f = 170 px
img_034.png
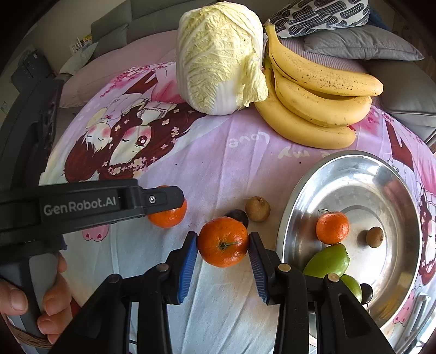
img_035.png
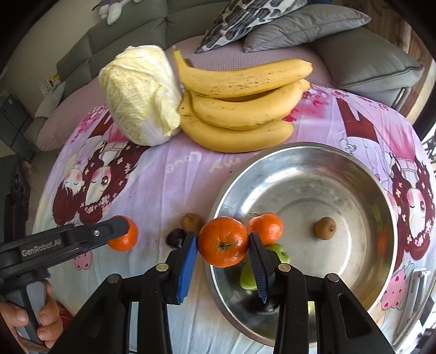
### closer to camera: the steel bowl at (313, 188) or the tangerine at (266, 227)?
tangerine

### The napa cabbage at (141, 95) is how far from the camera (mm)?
153

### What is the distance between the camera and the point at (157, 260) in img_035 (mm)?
191

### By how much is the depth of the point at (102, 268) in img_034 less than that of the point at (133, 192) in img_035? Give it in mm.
66

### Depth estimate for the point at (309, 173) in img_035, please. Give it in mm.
194

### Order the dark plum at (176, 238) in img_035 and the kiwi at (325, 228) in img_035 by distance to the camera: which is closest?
kiwi

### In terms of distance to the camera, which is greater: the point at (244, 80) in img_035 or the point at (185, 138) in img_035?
point at (185, 138) in img_035

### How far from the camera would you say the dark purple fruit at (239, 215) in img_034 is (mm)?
166

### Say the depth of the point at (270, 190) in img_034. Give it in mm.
186

